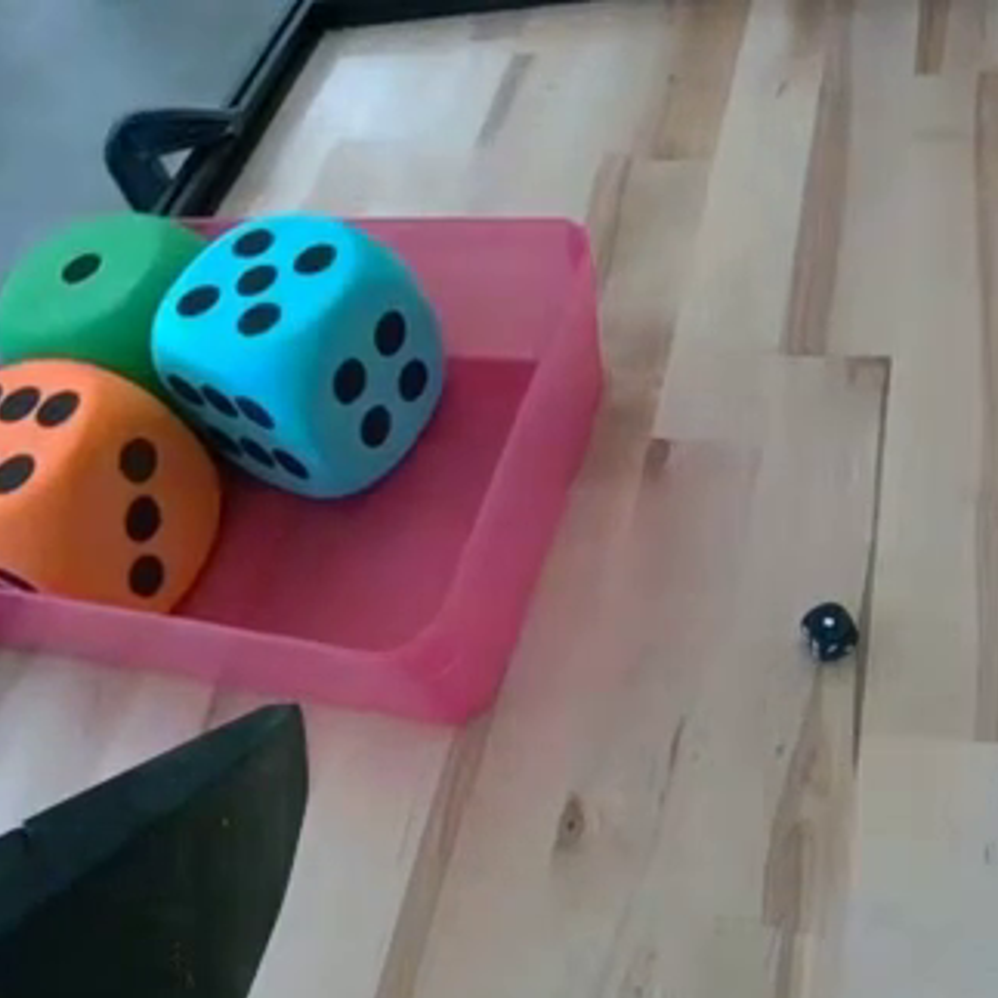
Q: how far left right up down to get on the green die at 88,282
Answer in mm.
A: 201 left; 27 up
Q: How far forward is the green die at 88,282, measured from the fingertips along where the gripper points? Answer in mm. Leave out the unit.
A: 306
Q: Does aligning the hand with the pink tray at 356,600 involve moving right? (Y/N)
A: N.
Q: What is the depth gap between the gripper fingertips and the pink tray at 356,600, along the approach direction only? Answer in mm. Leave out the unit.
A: 254
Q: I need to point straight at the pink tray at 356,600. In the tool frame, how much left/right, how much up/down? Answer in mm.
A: 93 left; 86 down
